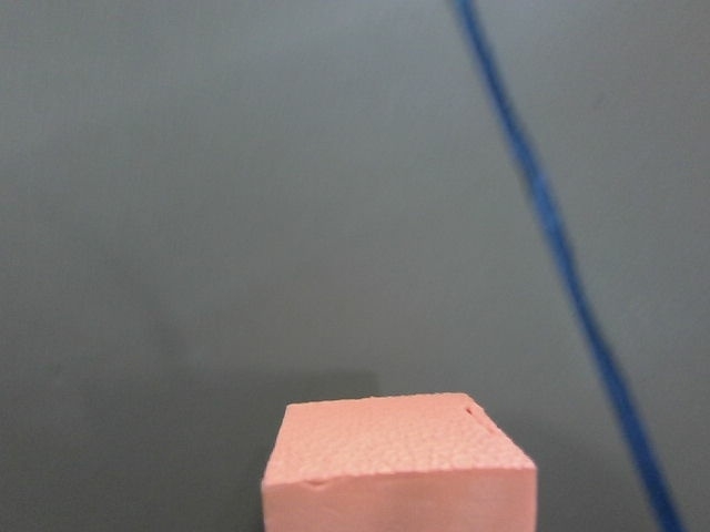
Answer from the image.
[INFO] distance camera to the spot at [275, 190]: 20.8 cm
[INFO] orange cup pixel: orange cup not found
[INFO] the spot at [352, 26] depth: 21.4 cm
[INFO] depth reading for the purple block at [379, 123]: no purple block in this image
[INFO] the orange block at [399, 466] depth estimate: 11.4 cm
